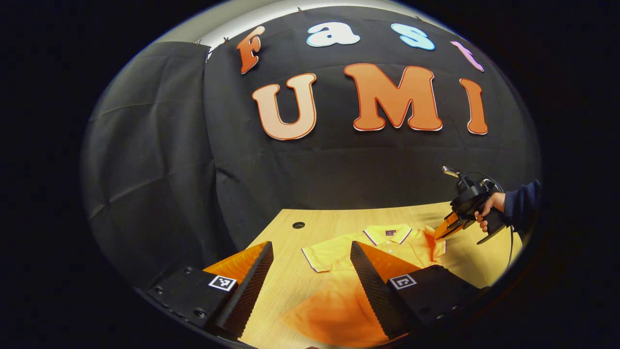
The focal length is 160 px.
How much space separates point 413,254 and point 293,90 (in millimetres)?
787

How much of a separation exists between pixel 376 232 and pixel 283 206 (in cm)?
47.5

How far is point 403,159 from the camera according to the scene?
1.784 ft

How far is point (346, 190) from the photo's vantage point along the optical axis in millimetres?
663

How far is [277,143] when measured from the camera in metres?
0.66

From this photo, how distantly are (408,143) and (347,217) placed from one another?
1.417 ft

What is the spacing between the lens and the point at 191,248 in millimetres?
485

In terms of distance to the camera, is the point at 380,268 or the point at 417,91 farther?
the point at 417,91

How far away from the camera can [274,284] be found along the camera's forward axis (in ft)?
1.05

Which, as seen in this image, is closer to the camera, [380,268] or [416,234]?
[380,268]

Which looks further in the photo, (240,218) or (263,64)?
(240,218)

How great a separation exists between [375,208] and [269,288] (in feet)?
1.85

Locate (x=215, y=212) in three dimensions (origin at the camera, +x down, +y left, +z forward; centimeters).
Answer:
(19.6, 47.2, 65.9)

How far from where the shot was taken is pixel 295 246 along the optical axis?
48.5 cm

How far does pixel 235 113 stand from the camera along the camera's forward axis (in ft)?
2.00

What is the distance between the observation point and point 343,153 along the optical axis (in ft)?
1.99

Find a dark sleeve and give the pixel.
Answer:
(523, 203)

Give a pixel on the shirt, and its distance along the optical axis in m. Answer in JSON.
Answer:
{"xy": [334, 252], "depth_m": 0.433}

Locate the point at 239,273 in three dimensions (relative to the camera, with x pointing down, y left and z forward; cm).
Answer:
(7.9, 5.2, 8.5)

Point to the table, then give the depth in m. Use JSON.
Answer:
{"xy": [300, 291], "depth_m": 0.294}
